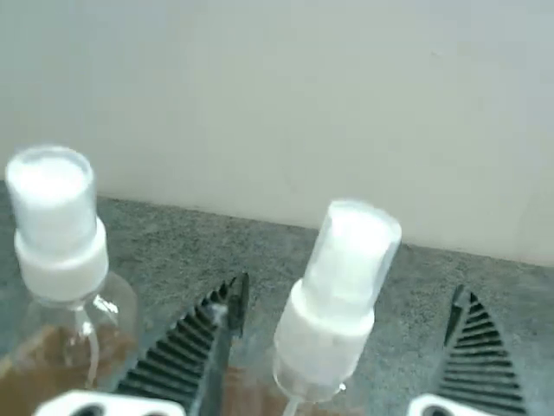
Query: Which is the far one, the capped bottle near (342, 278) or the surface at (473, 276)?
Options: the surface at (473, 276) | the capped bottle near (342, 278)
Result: the surface at (473, 276)
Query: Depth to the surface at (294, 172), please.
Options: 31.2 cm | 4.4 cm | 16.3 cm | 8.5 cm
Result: 31.2 cm
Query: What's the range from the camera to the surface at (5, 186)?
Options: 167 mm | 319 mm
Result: 319 mm
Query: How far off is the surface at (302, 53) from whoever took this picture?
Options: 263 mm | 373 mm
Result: 263 mm
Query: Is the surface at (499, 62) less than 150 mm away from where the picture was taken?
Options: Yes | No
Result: No
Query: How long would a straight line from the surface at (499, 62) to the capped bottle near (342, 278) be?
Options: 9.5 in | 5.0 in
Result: 9.5 in
